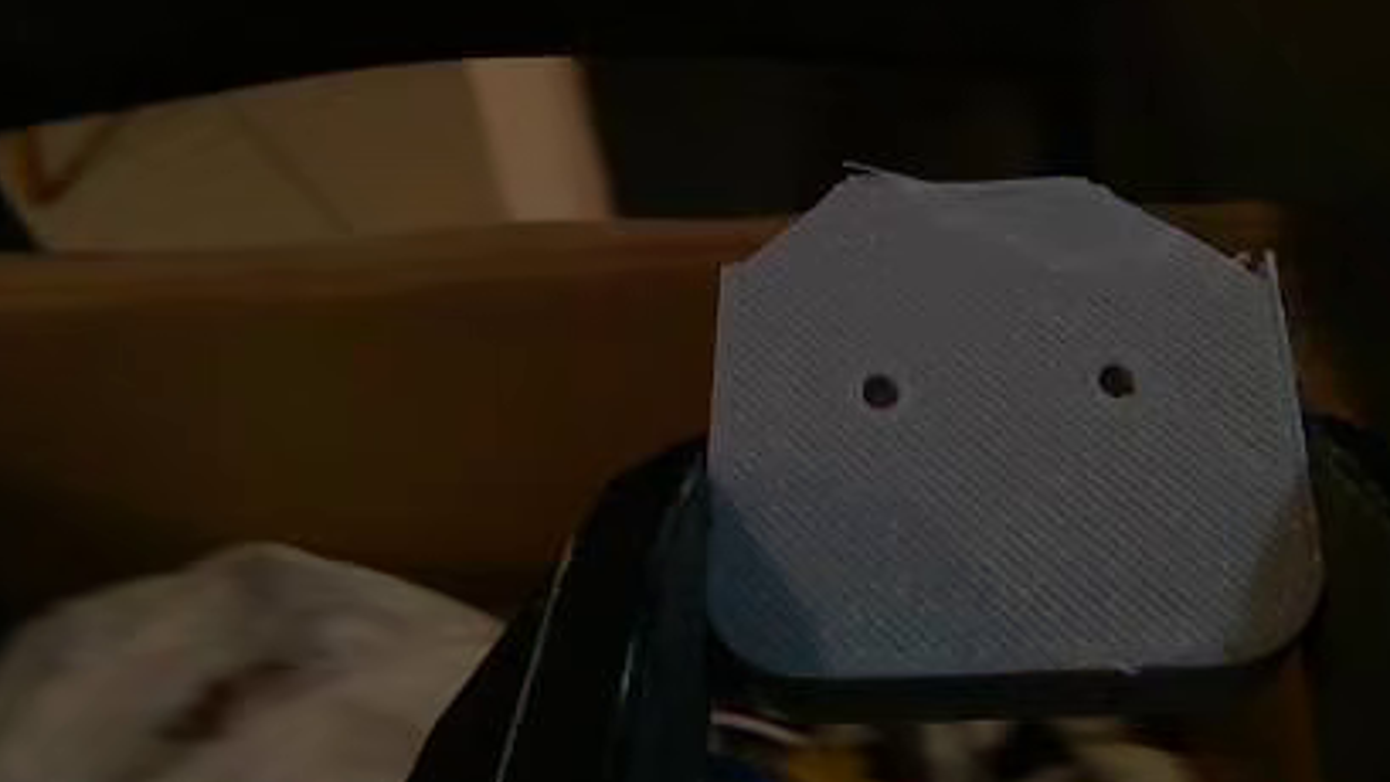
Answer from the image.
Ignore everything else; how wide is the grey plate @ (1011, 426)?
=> 2 in
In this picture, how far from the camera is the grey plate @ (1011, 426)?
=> 4 in
